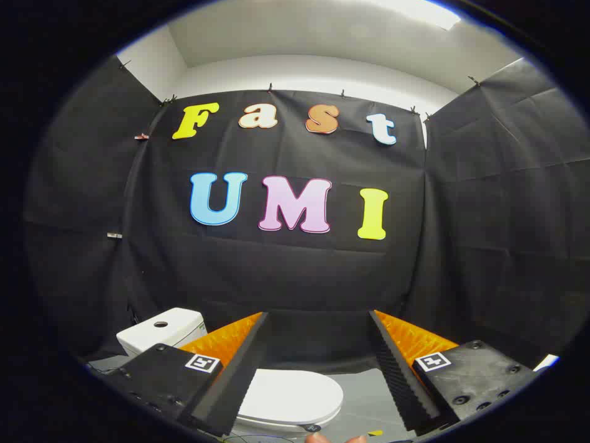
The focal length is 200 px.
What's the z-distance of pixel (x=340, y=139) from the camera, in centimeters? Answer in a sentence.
Pixel (x=340, y=139) is at a depth of 110.6 centimeters.

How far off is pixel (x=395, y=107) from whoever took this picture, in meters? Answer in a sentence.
The depth of pixel (x=395, y=107) is 1.157 meters.

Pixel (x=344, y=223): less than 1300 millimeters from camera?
Yes.

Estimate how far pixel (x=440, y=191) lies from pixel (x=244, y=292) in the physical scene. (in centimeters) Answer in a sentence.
The estimated distance from pixel (x=440, y=191) to pixel (x=244, y=292) is 126.7 centimeters.

